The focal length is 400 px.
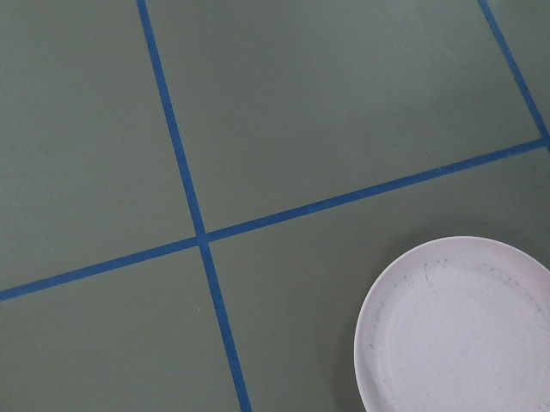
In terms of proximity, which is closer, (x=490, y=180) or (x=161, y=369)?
(x=161, y=369)

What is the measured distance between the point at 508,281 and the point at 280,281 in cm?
23.3

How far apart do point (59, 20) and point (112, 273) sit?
1.004ft

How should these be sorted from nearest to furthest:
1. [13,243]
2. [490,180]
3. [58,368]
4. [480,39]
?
[58,368]
[13,243]
[490,180]
[480,39]

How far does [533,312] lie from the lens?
1.323ft

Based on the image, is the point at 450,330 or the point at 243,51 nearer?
the point at 450,330

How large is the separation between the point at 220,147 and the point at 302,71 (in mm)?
130

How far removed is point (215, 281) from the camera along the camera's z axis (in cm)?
40.6

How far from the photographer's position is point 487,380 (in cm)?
38.9

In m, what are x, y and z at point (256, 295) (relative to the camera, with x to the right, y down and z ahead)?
(-0.019, 0.088, 0.404)

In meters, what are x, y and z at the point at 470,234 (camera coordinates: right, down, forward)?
(0.207, 0.028, 0.425)

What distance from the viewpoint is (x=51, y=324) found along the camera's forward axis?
393 millimetres

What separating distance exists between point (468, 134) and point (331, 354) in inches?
11.20

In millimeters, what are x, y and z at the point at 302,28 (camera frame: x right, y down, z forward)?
(31, -212, 471)

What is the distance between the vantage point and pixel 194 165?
1.418 feet

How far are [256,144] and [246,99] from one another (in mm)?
56

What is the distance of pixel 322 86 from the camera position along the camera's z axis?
1.496ft

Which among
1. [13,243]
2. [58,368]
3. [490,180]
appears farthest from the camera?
[490,180]

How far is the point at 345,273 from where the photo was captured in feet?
1.352

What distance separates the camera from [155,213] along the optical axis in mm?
419

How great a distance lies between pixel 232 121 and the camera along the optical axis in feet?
1.457

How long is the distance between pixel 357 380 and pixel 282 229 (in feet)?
0.528
